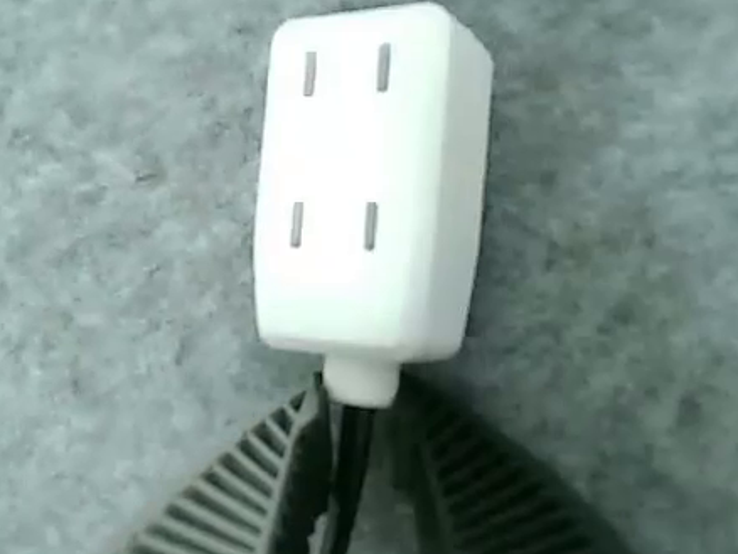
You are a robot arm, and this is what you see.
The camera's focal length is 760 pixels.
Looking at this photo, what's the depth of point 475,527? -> 85mm.
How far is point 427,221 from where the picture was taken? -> 102mm.
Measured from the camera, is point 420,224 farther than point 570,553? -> Yes.
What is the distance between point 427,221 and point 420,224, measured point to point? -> 1mm.
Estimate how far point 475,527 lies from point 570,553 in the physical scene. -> 10mm.
